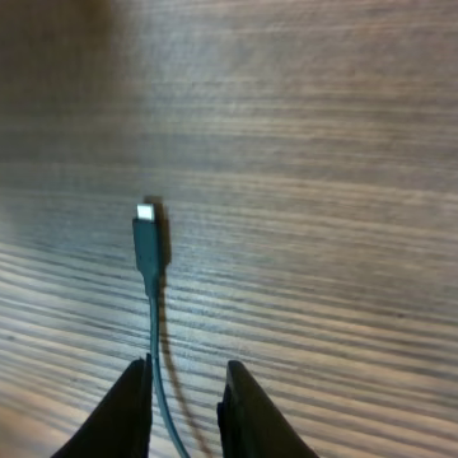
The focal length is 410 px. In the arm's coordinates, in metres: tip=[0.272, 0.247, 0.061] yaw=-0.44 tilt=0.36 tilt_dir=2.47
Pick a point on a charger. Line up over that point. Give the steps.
Charger: pixel (150, 248)
Spot straight below the gripper: (254, 258)
Error right in the picture ≈ -0.042 m
Error up in the picture ≈ 0.000 m
Picture right, in the arm's axes = (cos(yaw), sin(yaw)) = (cos(-0.44), sin(-0.44)) = (0.905, -0.426)
Picture up, in the arm's axes = (-sin(yaw), cos(yaw)) = (0.426, 0.905)
Move = error right × picture right + error up × picture up = -0.042 × (0.905, -0.426) + 0.000 × (0.426, 0.905) = (-0.038, 0.018) m
New position = tip + move = (0.272, 0.247) + (-0.038, 0.018) = (0.234, 0.265) m
Length of the move = √((-0.038)² + 0.018²) = 0.042 m
Lined up before moving (within 0.02 m)? 0.042 ≥ 0.02, so no
